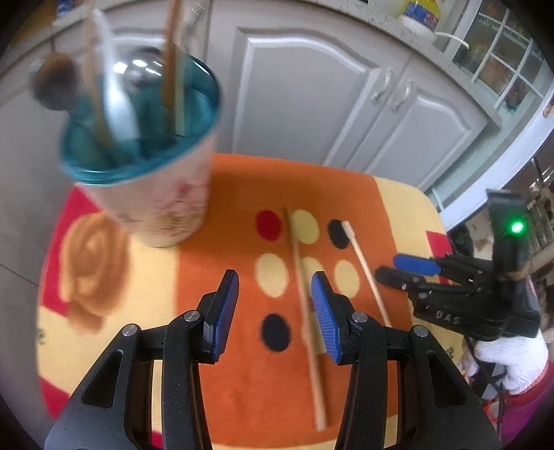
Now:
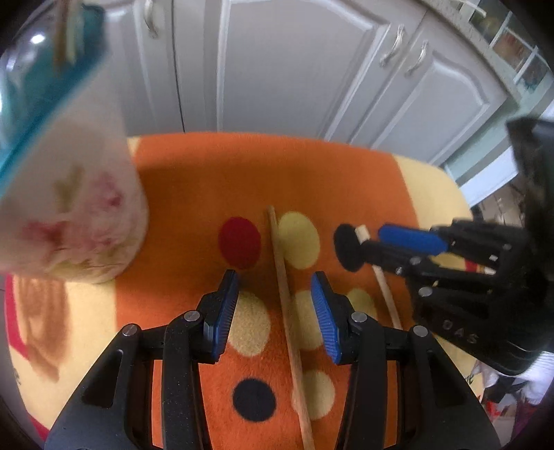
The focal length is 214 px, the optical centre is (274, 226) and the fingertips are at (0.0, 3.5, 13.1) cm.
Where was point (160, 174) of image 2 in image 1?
[215, 177]
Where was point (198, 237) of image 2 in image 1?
[240, 220]
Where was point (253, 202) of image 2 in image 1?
[277, 202]
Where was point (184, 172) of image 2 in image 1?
[230, 179]
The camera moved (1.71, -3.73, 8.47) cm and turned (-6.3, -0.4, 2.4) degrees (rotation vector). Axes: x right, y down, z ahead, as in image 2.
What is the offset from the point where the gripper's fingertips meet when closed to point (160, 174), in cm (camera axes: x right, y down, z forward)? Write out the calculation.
Match in image 1: (215, 177)
Lens distortion: too large to triangulate
Estimated depth ≈ 14.9 cm
Right of the camera ≈ -9.0 cm
Down from the camera ≈ -4.2 cm
Offset = (right, down, depth) - fingertips = (-9.0, -4.2, 14.9) - (0.0, 3.5, 13.1) = (-9.0, -7.7, 1.8) cm
If I closed now, would that point be between the fingertips? no
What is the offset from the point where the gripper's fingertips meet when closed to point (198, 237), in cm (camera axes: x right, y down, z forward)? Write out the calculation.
Match in image 1: (240, 220)
Lens distortion: too large to triangulate
Estimated depth ≈ 13.7 cm
Right of the camera ≈ -5.1 cm
Down from the camera ≈ 0.7 cm
Offset = (right, down, depth) - fingertips = (-5.1, 0.7, 13.7) - (0.0, 3.5, 13.1) = (-5.1, -2.8, 0.6) cm
If I closed now, would that point be between the fingertips? no
